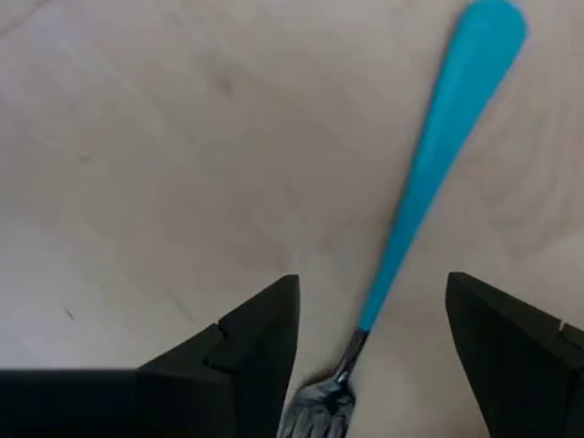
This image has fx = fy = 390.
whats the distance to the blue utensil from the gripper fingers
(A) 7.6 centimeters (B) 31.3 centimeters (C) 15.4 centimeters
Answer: (A) 7.6 centimeters
